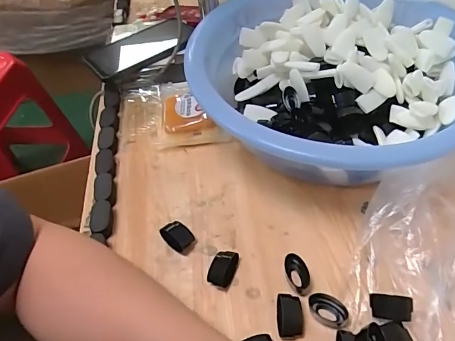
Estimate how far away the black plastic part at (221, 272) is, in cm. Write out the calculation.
Endpoints: (230, 251), (215, 286)
Physical span: about 3.6 cm
Span in the image = sqrt((230 - 215)^2 + (286 - 251)^2) = 38 px
Focal length: about 390 px
Depth = focal length * physical span / span in the image = 390 * 3.6 / 38 = 36.9 cm
